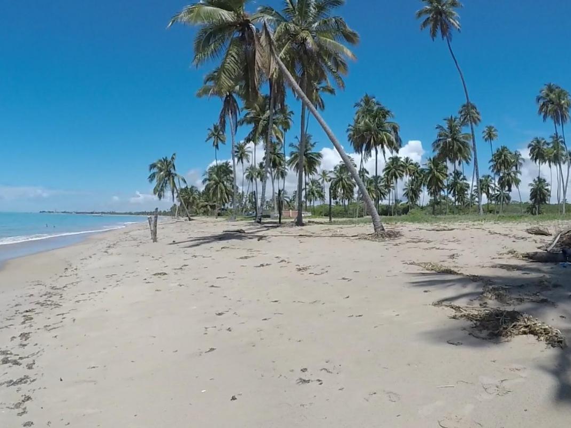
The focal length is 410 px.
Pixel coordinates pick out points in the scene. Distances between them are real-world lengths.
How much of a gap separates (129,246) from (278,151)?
28.5 meters

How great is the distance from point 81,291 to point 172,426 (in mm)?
6808

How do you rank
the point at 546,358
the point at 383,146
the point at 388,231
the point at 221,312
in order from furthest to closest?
the point at 383,146 > the point at 388,231 > the point at 221,312 > the point at 546,358

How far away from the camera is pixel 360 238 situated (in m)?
13.6

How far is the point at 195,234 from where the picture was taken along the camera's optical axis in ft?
77.8

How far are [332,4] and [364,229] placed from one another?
1007cm

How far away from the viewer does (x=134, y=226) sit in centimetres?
5143

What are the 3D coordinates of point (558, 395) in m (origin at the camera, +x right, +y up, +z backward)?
(1.88, -1.26, -2.93)

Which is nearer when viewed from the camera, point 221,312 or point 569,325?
point 569,325

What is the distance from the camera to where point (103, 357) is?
458 centimetres

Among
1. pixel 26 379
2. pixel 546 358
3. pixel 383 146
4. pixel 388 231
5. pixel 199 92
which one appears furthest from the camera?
pixel 383 146

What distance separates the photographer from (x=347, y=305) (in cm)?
555

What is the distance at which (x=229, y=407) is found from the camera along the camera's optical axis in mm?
3270

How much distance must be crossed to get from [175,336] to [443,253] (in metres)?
6.70

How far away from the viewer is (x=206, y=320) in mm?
5605

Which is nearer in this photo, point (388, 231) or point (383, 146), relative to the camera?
point (388, 231)

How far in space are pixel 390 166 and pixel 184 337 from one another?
5804cm

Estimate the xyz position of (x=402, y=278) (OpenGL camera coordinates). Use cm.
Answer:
(191, -106, -680)

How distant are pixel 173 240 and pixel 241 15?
10.9 meters

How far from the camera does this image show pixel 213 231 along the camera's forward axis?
2500cm

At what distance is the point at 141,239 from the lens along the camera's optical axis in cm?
2328

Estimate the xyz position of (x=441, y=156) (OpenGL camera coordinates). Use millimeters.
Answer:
(18728, 6936, -50354)

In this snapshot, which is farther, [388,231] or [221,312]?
[388,231]
